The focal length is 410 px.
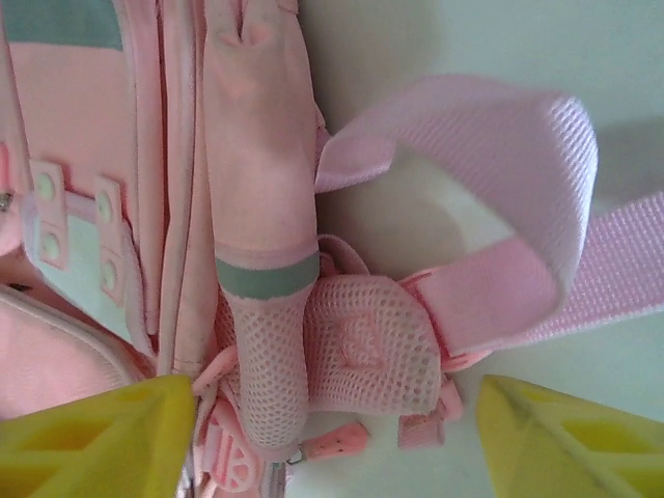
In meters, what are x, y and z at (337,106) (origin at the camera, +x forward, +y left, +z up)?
(0.146, -0.003, 0.051)

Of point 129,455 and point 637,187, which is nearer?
point 129,455

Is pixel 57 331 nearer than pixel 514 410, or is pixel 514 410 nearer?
pixel 514 410

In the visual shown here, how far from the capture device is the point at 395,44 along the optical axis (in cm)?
12.8

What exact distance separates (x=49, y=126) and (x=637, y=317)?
210mm

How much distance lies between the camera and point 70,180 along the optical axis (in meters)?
0.160

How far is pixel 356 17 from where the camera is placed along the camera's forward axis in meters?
0.133

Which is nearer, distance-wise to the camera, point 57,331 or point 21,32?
point 21,32

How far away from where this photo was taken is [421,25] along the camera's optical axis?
0.122m

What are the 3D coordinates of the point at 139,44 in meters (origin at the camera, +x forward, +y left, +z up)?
(0.117, 0.055, 0.060)

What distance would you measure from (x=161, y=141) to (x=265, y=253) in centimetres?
5.7

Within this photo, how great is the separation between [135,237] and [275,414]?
0.075 meters

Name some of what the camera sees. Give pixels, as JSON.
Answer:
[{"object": "pink strap", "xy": [498, 166]}]

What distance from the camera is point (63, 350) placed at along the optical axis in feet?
0.675

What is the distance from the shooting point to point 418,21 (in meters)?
0.122

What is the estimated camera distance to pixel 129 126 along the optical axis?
130 millimetres

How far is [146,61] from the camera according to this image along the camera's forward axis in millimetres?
119
